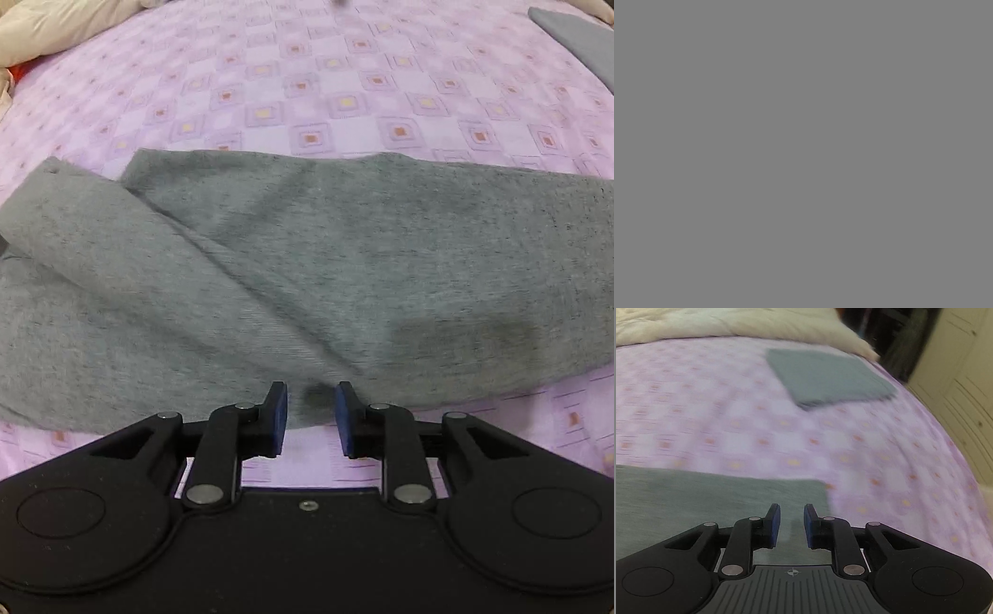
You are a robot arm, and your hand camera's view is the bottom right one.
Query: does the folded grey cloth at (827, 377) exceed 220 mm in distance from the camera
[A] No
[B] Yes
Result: B
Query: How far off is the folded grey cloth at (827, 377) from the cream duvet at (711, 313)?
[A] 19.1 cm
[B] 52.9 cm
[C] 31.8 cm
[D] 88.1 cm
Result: B
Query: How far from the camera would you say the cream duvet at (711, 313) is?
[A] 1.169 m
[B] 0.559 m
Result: B
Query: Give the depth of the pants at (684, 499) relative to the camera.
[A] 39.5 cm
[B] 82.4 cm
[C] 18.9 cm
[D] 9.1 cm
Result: C
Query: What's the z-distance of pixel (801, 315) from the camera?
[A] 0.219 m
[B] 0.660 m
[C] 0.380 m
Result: B
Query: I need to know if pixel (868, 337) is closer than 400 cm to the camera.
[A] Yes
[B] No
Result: A
